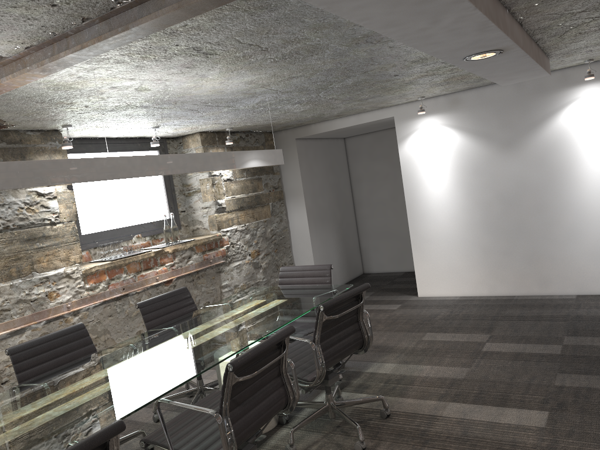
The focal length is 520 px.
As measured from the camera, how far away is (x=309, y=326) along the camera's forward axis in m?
3.78

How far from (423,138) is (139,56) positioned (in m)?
3.82

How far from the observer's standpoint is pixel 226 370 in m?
2.01

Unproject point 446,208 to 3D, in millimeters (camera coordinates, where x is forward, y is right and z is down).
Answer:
(5559, 1564, -172)

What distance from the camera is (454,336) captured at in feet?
14.4

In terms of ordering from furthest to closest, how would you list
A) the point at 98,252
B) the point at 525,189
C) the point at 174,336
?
the point at 525,189 > the point at 98,252 > the point at 174,336

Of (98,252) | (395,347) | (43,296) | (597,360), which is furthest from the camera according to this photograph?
(98,252)

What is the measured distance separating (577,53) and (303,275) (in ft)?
9.07

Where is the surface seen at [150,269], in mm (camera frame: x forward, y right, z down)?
(4632, -1329, 400)

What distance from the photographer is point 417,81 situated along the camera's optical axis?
428 cm

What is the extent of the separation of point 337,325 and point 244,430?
94 cm

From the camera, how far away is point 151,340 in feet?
9.86

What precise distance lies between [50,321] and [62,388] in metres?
1.56

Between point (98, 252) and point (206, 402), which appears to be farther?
point (98, 252)

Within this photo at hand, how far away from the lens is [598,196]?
15.8ft

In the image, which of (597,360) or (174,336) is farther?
(597,360)

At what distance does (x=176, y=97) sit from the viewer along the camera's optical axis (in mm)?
3416

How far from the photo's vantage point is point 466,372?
142 inches

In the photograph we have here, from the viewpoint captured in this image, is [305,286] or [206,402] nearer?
[206,402]

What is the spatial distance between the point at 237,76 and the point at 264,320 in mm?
1448

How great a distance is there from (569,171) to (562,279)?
1.05 m

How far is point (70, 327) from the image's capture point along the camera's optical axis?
10.2 feet

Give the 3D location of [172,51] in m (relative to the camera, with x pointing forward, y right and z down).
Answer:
(2.34, -0.57, -0.78)
